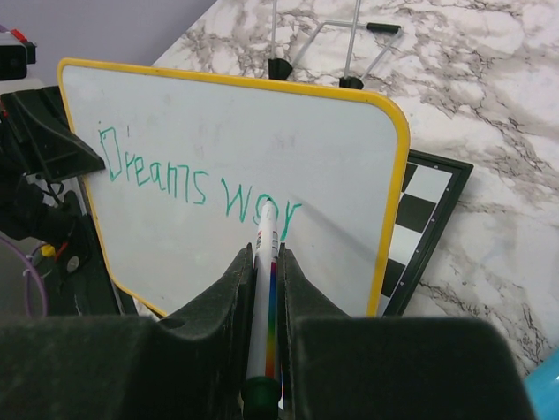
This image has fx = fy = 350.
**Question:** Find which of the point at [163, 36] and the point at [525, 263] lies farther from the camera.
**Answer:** The point at [163, 36].

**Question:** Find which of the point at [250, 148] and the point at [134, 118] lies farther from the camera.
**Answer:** The point at [134, 118].

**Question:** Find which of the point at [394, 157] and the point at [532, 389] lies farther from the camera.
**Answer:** The point at [532, 389].

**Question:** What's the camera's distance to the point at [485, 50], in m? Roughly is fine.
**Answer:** Somewhere near 0.41 m.

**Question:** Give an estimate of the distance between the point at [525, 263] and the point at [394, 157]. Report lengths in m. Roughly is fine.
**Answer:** Straight line: 0.21 m.

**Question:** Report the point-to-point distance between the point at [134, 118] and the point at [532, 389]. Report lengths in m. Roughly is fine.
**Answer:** About 0.38 m apart.

